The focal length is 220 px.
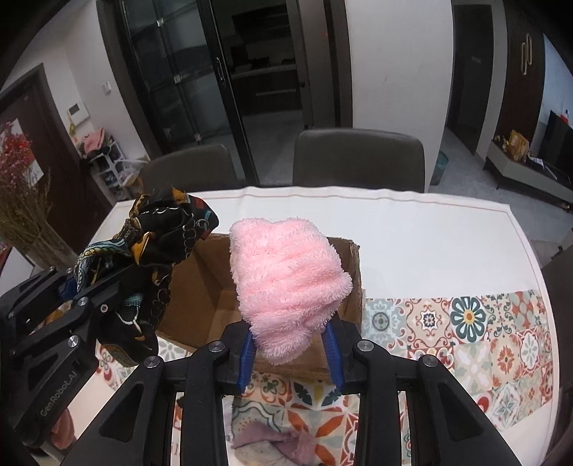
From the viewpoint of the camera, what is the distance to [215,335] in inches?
13.35

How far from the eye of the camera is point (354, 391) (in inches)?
2.57

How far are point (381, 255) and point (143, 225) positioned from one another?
0.394 metres

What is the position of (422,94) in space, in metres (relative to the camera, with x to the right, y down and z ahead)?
(0.734, -0.847, 0.842)

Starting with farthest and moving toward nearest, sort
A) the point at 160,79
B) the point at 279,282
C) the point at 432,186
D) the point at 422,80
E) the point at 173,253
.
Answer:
the point at 432,186, the point at 160,79, the point at 422,80, the point at 173,253, the point at 279,282

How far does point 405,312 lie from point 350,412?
18.5cm

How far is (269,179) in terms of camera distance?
184.4cm

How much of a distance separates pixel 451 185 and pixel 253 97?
279.5 cm

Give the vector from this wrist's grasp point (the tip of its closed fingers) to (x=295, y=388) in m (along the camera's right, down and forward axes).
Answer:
(0.007, 0.174, 0.152)

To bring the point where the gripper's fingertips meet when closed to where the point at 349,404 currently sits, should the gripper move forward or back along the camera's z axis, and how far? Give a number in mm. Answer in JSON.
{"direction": "forward", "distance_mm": 124}

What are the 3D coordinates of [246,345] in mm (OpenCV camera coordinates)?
(-17, 39, 80)

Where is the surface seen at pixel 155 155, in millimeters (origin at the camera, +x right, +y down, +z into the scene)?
(-1126, -762, 1482)

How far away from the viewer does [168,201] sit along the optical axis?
0.411 feet

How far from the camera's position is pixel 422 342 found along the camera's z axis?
0.288 metres

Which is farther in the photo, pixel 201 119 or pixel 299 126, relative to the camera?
pixel 299 126

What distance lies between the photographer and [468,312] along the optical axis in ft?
0.966

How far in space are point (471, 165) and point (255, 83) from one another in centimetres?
299.7

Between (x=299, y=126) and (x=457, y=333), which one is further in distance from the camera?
(x=299, y=126)

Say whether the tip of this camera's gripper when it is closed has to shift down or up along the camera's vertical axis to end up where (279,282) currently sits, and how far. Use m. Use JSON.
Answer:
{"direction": "up", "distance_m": 0.021}

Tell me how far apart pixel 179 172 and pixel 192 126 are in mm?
1024

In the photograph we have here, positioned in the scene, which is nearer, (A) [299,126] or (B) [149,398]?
(B) [149,398]

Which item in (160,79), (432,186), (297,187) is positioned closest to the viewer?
(297,187)

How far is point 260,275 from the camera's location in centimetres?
10.1

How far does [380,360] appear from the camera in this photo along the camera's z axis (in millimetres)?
67

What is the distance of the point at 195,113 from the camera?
50.19 inches

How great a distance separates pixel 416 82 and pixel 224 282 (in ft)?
4.314

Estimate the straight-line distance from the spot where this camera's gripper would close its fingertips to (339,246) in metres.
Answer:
0.144
